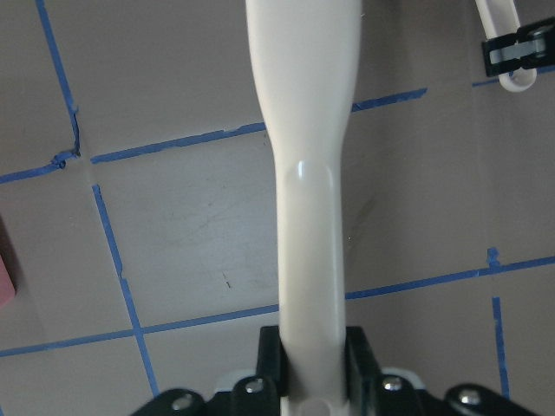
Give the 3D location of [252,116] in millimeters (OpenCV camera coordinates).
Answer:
(-39, -111, 492)

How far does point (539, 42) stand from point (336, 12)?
0.800ft

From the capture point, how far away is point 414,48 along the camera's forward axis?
1.538ft

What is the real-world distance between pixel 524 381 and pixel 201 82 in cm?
58.8

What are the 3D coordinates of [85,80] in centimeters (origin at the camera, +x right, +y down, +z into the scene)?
(-23.9, -15.4, 48.6)

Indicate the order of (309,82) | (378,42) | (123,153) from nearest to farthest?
(309,82) → (378,42) → (123,153)

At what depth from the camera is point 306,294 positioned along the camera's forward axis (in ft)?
0.453

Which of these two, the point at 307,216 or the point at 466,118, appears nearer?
the point at 307,216

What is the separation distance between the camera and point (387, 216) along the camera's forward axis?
20.33 inches

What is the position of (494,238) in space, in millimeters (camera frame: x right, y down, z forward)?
(268, 39, 518)

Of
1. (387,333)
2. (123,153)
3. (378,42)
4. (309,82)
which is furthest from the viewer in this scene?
(387,333)

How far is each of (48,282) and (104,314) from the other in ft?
0.279

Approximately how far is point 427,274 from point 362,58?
285 millimetres

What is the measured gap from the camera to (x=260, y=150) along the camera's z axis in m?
0.502

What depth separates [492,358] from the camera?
1.822 feet

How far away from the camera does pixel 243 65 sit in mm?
478

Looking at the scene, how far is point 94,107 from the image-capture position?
49.4 cm

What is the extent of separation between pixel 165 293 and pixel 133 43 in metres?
0.318

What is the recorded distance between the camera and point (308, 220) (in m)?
0.138

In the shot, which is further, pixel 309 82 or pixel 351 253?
pixel 351 253

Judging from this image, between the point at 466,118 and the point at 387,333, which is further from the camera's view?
the point at 387,333

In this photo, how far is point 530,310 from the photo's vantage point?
538 millimetres

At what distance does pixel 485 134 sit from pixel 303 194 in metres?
0.431
